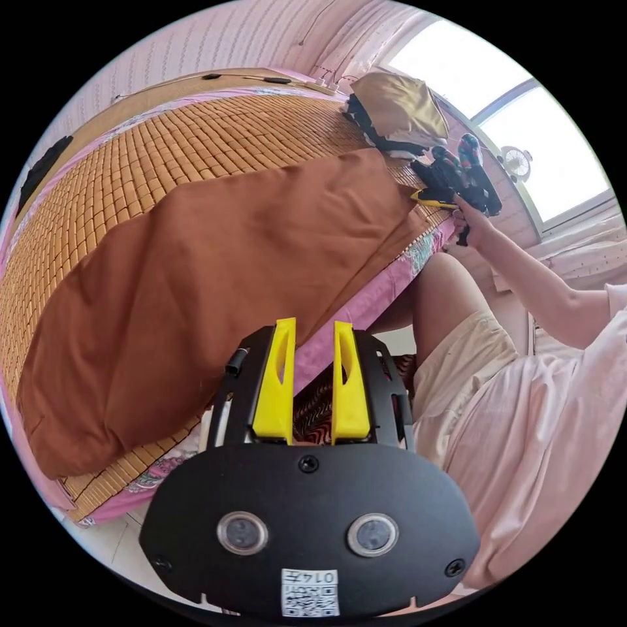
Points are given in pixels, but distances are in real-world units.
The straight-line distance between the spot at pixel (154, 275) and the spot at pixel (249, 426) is 24.4 cm.
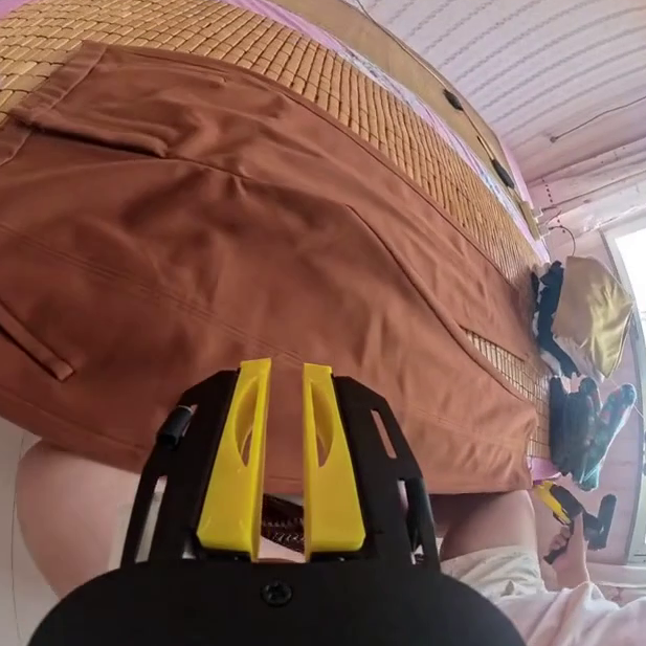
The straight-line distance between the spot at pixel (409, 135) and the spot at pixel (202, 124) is 61.0 cm.
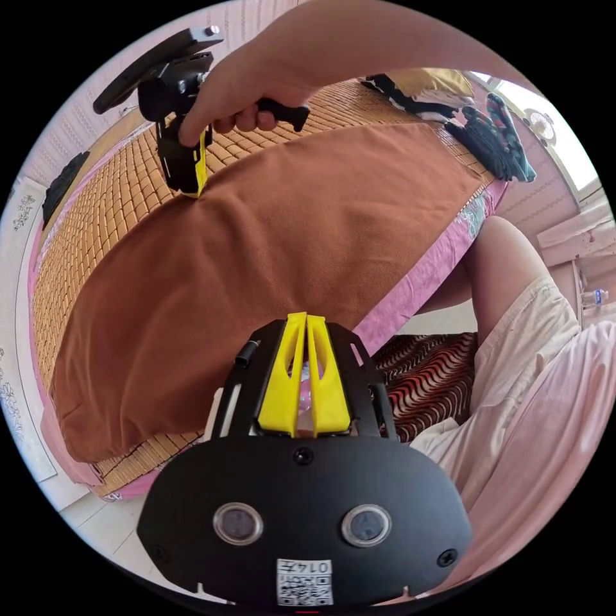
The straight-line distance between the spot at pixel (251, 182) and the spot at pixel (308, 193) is 8.7 cm.
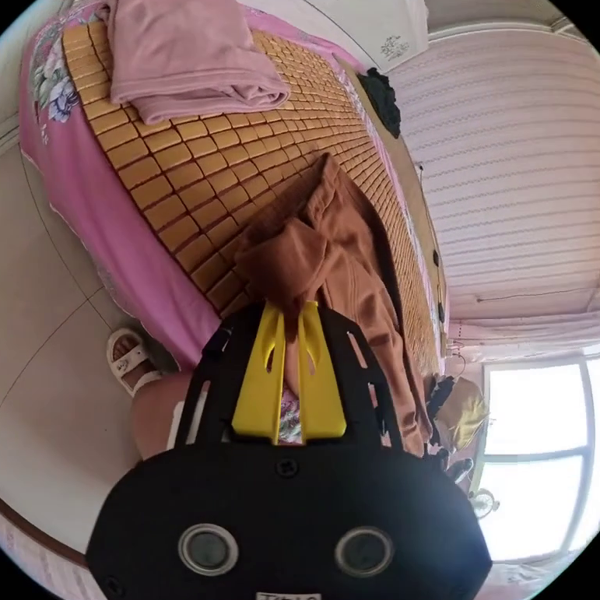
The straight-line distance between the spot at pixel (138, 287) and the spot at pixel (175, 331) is 6.4 cm.
